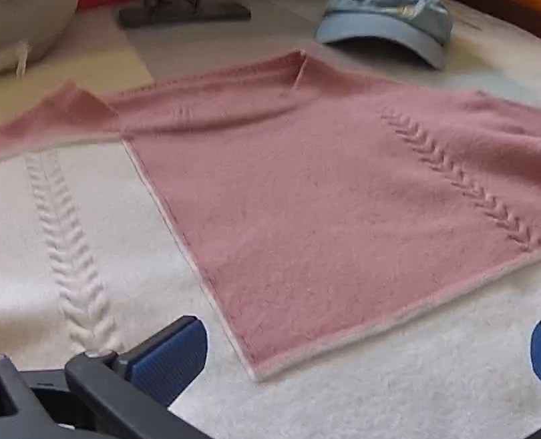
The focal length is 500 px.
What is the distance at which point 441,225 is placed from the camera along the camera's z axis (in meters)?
0.255

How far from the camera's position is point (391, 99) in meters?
0.401

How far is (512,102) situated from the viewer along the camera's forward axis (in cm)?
41.1

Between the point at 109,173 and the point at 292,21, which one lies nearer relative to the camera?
the point at 109,173

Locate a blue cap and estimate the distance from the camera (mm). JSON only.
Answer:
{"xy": [386, 19], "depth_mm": 519}

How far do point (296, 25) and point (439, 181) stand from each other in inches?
14.46

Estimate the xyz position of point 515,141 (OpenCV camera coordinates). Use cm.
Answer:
(16.6, -5.4, 30.9)

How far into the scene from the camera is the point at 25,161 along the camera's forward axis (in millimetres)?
281

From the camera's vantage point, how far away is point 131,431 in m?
0.071

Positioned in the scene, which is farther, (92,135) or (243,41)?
(243,41)

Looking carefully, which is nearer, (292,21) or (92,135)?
(92,135)

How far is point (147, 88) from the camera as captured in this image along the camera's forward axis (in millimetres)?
368

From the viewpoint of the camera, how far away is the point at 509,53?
622 millimetres

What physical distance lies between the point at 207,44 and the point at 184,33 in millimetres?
47

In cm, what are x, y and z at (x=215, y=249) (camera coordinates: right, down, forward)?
(-2.6, 1.4, 23.0)

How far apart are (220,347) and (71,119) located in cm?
21.3

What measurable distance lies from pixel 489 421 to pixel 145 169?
0.221 m

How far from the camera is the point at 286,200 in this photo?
0.265 meters
